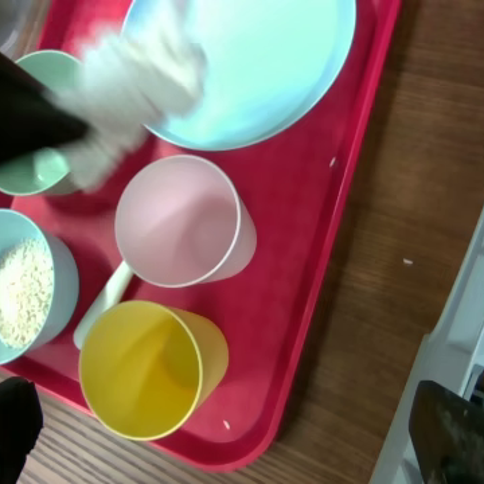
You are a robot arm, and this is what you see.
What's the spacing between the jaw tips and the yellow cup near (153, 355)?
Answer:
0.228 metres.
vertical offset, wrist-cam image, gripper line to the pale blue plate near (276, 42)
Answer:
Up by 0.071 metres.
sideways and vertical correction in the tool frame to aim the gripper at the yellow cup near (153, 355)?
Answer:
Left by 0.049 metres, down by 0.133 metres.
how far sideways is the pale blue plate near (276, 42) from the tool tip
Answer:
Right by 0.041 metres.
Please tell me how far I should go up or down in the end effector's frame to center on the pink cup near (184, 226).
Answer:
Down by 0.028 metres.
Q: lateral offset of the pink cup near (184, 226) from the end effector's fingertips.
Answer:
Left by 0.022 metres.
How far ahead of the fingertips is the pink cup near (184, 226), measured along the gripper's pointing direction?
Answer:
0.165 metres.
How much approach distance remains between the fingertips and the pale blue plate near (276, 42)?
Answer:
0.291 metres.
